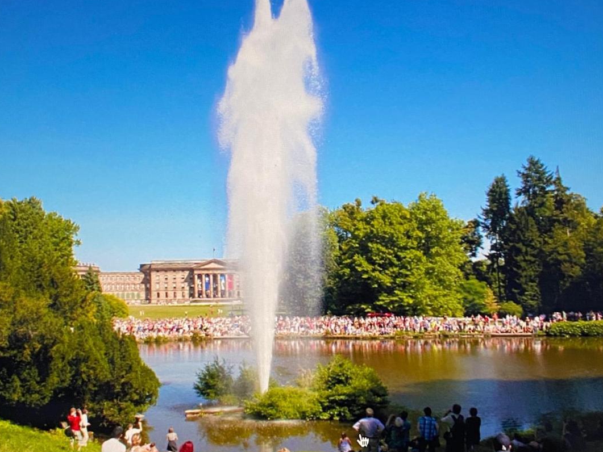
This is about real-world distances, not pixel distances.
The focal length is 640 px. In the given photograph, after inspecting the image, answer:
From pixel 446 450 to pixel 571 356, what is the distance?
22.9 metres

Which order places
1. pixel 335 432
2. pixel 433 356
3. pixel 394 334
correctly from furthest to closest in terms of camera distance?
pixel 394 334 > pixel 433 356 > pixel 335 432

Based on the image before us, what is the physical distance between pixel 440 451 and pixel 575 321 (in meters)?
39.5

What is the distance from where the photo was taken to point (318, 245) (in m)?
63.6

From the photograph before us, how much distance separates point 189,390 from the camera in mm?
25664

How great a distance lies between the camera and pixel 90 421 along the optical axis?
1918 centimetres

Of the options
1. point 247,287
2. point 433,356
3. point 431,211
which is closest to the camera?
point 247,287

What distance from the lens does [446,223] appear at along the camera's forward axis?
59412 millimetres

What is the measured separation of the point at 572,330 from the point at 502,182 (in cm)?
3020

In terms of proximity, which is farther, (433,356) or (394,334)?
(394,334)

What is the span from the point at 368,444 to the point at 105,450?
18.9ft

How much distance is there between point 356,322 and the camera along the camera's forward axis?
49.9 meters

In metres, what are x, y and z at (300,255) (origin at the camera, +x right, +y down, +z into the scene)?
(-0.11, 2.87, 62.32)

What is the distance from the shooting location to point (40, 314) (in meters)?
18.1

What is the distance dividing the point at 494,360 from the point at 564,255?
27.2 metres

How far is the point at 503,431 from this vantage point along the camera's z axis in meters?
17.3

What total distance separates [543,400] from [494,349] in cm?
1644

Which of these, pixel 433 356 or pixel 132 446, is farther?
pixel 433 356

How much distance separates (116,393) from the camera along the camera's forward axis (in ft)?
63.4

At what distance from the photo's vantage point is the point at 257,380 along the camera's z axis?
21267 millimetres

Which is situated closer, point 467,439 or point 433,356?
point 467,439

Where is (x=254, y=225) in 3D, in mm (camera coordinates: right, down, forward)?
(-1719, -31, 23463)

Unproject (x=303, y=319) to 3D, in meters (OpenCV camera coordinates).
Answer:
(0.14, 7.90, 53.45)
